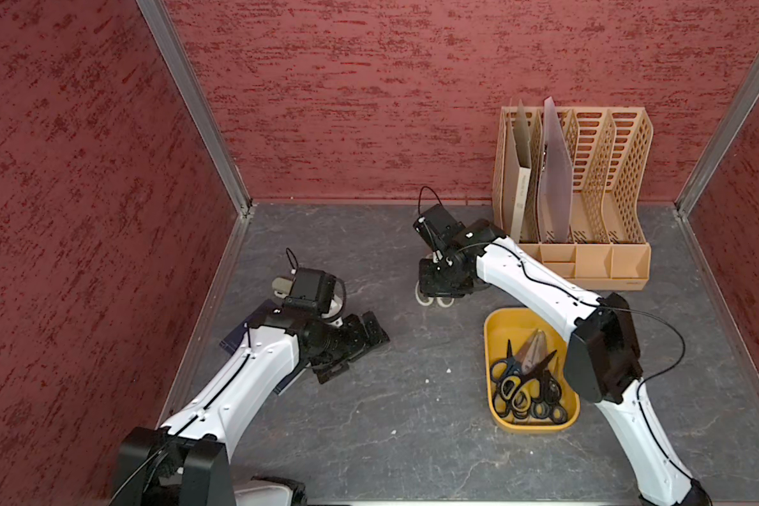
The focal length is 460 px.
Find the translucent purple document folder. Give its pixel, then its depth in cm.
(556, 217), 119.0 cm
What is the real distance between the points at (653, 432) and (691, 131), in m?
0.768
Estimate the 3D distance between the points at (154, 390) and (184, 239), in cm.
31.2
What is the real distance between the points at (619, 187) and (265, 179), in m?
0.924
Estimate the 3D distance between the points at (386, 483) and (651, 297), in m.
0.695
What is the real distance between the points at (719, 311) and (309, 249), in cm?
97.9
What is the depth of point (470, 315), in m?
1.019
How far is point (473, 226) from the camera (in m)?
0.714
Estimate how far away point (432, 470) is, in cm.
81.9
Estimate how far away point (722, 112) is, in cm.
105.0
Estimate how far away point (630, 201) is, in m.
1.120
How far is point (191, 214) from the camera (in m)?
1.027
